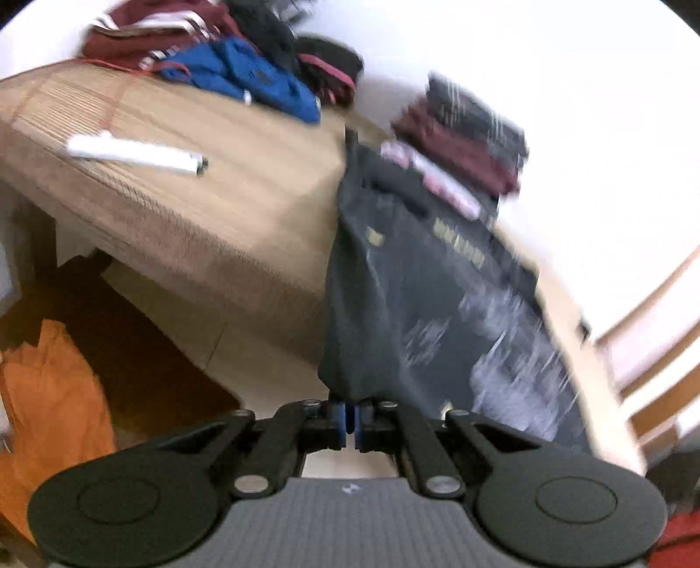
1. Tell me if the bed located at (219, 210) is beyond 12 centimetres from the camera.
Yes
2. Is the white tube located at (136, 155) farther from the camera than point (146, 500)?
Yes
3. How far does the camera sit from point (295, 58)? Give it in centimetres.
It's roughly 61.2 centimetres from the lens.
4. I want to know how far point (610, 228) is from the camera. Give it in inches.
Its depth is about 40.9 inches.
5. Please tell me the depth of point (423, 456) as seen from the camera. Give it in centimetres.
Looks like 7.1 centimetres.
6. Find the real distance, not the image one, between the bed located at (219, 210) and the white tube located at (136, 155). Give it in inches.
Approximately 4.2 inches.
